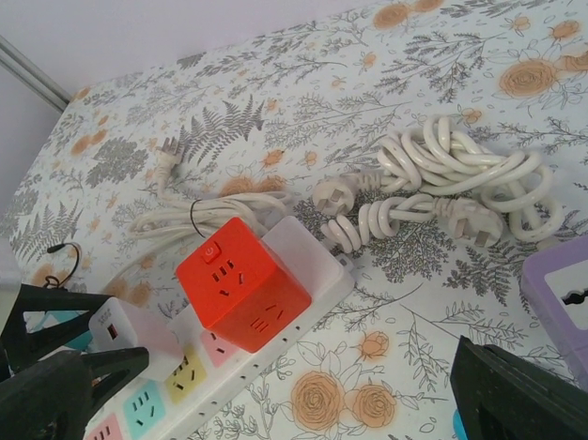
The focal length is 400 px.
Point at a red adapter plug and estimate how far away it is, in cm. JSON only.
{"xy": [248, 295], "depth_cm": 24.2}
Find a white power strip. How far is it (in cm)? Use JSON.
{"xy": [154, 413], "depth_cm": 30.2}
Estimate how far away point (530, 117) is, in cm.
30.9
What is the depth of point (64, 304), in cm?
27.3
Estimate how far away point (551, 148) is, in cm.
29.0
